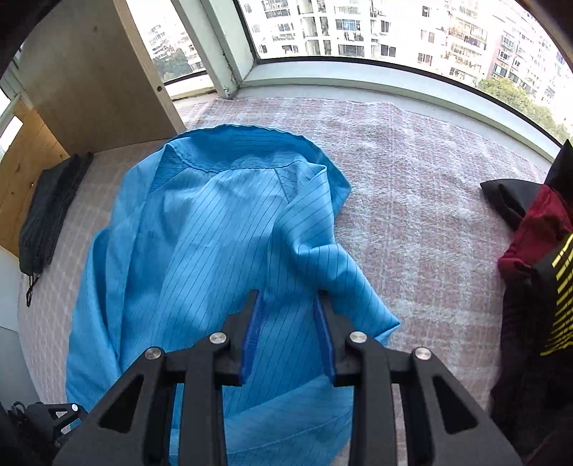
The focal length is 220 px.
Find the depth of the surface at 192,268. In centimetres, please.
13.6 centimetres
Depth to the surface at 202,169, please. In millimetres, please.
177 millimetres
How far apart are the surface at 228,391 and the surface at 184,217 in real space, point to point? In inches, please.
5.0 inches
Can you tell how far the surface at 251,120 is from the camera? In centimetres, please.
22.0 centimetres
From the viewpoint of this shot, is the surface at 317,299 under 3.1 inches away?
no
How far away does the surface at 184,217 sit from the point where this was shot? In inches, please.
6.2 inches
